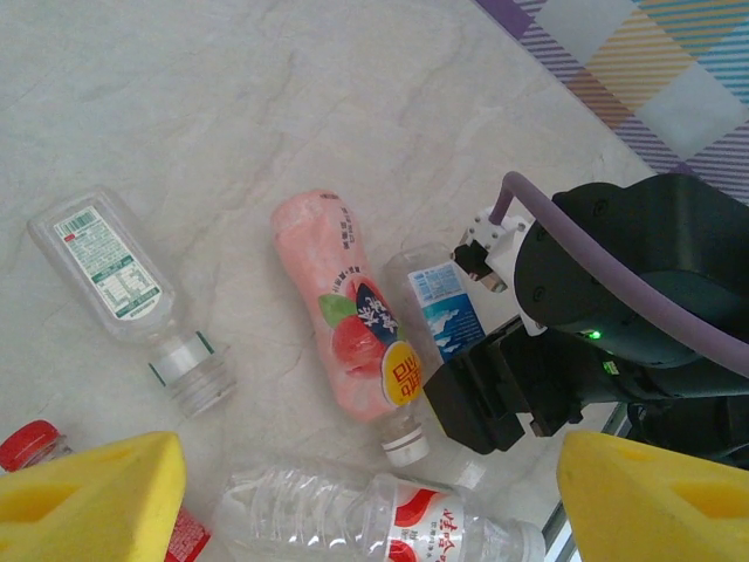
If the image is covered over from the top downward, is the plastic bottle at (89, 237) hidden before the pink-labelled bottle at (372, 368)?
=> yes
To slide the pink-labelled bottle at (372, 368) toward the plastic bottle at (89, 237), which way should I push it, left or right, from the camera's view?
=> left
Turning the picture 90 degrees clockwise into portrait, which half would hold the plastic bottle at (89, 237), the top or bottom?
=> top
